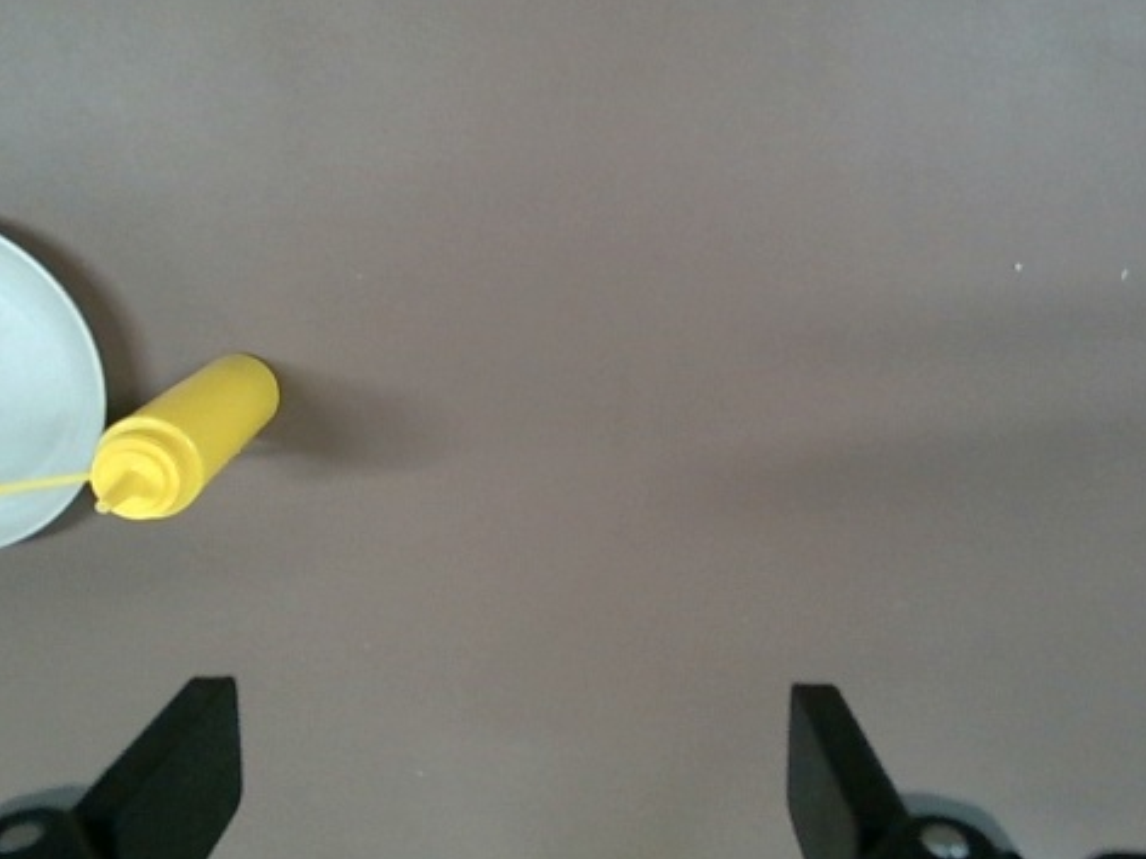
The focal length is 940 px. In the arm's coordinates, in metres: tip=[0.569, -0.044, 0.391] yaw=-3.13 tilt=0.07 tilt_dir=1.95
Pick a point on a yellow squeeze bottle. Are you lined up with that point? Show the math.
Yellow squeeze bottle: at (154, 462)
Spot straight below the gripper: (540, 342)
Gap right in the image ≈ -0.165 m
Gap up in the image ≈ -0.025 m
Image right, in the arm's axes = (cos(yaw), sin(yaw)) = (cos(-3.13), sin(-3.13)) = (-1.000, -0.012)
Image up, in the arm's axes = (-sin(yaw), cos(yaw)) = (0.012, -1.000)
Move = gap right · image right + gap up · image up = -0.165 · (-1.000, -0.012) + (-0.025) · (0.012, -1.000) = (0.165, 0.027) m
Goal = tip + move = (0.569, -0.044) + (0.165, 0.027) = (0.734, -0.017) m
Length of the move = √(0.165² + 0.027²) = 0.167 m
Lined up (within 0.02 m)? 0.167 ≥ 0.02, so no
